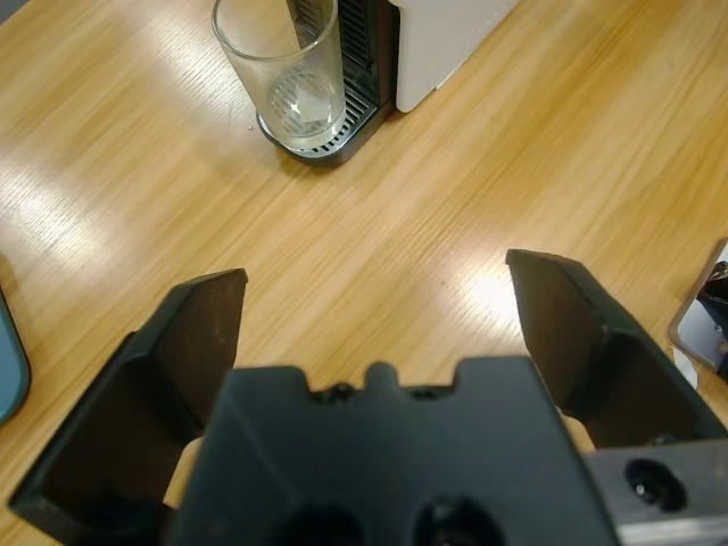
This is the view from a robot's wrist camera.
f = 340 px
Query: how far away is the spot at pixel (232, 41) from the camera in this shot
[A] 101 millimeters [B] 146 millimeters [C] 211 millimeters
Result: C
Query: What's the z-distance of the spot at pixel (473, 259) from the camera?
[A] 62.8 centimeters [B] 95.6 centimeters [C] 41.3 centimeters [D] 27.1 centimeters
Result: D
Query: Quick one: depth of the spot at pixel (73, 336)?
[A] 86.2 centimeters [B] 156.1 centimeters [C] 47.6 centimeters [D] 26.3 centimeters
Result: D
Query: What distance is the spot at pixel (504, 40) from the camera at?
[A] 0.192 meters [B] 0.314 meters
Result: B
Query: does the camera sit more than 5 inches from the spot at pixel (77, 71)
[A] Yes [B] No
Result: A
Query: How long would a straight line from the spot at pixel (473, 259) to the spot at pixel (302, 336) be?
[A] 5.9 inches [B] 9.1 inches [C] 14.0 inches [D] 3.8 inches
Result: A
